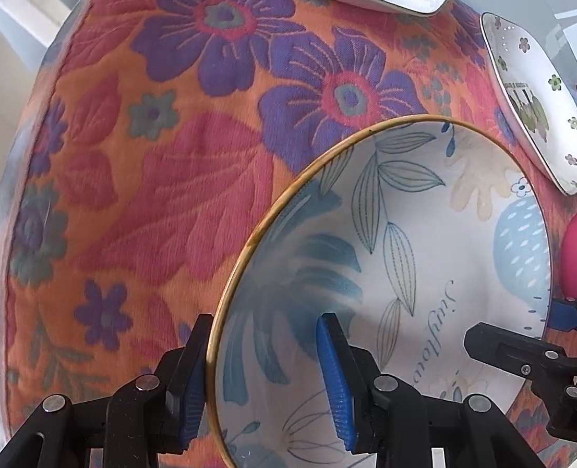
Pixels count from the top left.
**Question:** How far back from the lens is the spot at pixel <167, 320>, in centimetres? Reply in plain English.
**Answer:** The depth of the spot at pixel <167, 320> is 14.6 cm.

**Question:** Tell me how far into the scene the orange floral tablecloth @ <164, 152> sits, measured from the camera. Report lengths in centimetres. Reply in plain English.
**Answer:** Seen from the camera, the orange floral tablecloth @ <164, 152> lies at a depth of 15.5 cm.

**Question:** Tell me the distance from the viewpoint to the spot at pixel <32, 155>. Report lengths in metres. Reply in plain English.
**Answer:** The estimated depth of the spot at pixel <32, 155> from the camera is 0.132 m.

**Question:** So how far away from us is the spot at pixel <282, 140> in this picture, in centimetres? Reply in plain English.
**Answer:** The distance between the lens and the spot at pixel <282, 140> is 17.5 cm.

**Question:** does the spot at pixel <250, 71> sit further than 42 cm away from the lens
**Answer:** No.

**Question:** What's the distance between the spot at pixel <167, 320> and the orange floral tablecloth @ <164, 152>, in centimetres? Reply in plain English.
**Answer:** The straight-line distance between the spot at pixel <167, 320> and the orange floral tablecloth @ <164, 152> is 8.6 cm.

